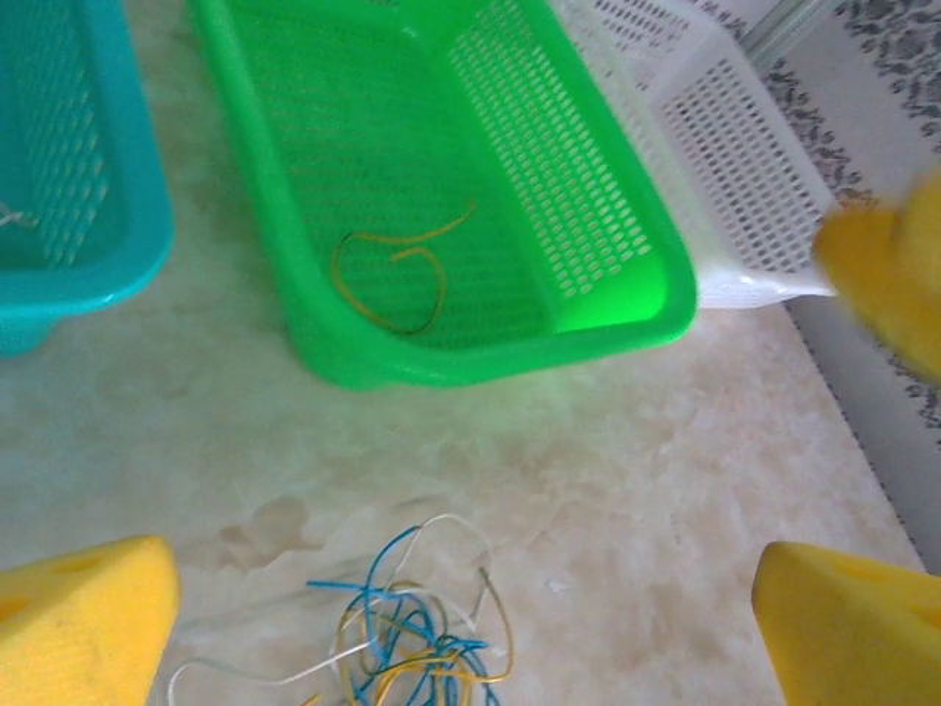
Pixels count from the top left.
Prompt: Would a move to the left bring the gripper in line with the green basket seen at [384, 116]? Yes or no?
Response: yes

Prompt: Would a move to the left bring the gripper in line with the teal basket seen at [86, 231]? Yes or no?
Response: yes

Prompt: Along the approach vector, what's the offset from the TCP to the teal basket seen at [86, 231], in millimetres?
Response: about 135 millimetres

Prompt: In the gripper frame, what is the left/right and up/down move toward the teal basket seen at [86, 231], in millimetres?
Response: left 137 millimetres; up 22 millimetres

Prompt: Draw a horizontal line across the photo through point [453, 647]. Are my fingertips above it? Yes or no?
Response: yes

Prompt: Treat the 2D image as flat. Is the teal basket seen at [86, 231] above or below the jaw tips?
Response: above

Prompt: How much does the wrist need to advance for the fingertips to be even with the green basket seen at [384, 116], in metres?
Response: about 0.38 metres

